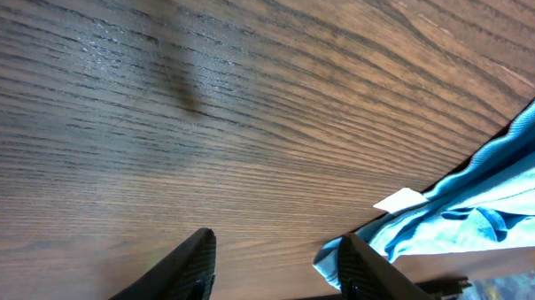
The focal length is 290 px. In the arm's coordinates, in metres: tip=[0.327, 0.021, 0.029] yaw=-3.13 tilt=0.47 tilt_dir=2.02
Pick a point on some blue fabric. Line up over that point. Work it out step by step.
Blue fabric: at (503, 180)
Going straight down, the gripper lands at: (257, 150)
Error right in the image ≈ 0.136 m
Error up in the image ≈ -0.042 m
Image right, in the arm's axes = (cos(yaw), sin(yaw)) = (cos(-3.13), sin(-3.13)) = (-1.000, -0.012)
Image up, in the arm's axes = (-sin(yaw), cos(yaw)) = (0.012, -1.000)
Move = error right × image right + error up × image up = 0.136 × (-1.000, -0.012) + (-0.042) × (0.012, -1.000) = (-0.137, 0.040) m
Goal = tip + move = (0.327, 0.021) + (-0.137, 0.040) = (0.190, 0.061) m
Distance to move = √((-0.137)² + 0.040²) = 0.143 m
Lined up already (within 0.02 m)? 0.143 ≥ 0.02, so no
